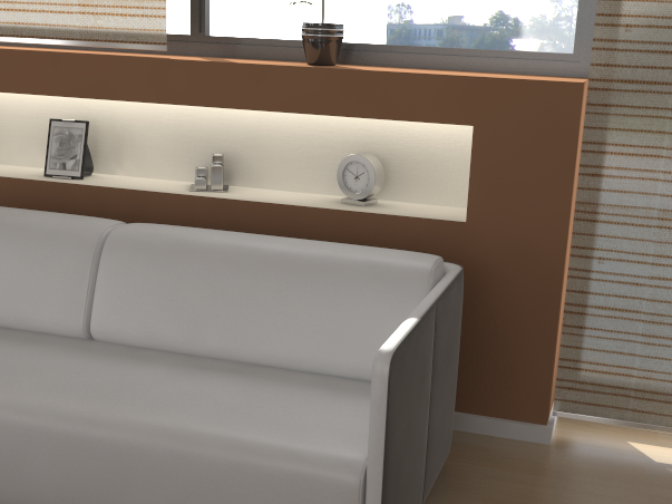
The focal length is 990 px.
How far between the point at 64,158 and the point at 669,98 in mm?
2188

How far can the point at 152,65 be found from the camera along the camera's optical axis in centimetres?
350

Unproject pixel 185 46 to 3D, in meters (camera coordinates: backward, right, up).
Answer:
(-3.78, -0.57, 0.77)

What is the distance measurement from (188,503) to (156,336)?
0.71m

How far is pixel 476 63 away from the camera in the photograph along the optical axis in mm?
3461

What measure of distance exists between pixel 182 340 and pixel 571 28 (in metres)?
1.67

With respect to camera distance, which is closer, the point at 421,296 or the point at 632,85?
the point at 421,296

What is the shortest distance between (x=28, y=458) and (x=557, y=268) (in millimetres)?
1727

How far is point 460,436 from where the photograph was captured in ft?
11.0

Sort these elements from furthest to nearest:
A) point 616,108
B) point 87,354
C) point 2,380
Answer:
point 616,108, point 87,354, point 2,380

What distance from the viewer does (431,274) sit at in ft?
9.21

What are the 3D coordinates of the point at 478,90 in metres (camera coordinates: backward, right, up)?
(-3.17, 0.45, 0.51)

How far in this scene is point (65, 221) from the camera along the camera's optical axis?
3180 mm

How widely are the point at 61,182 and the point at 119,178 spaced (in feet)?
0.75

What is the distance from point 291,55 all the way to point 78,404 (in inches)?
65.3

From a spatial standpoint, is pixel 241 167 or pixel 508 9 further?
pixel 241 167

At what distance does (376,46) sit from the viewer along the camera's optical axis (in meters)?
3.57

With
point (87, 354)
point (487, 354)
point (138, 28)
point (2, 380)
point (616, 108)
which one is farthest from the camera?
point (138, 28)

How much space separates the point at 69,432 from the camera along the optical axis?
8.08ft

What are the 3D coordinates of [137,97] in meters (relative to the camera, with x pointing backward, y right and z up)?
(-3.54, -0.70, 0.54)

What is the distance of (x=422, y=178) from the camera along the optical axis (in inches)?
139

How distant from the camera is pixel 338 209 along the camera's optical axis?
3.40 meters

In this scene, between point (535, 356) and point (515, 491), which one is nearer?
point (515, 491)
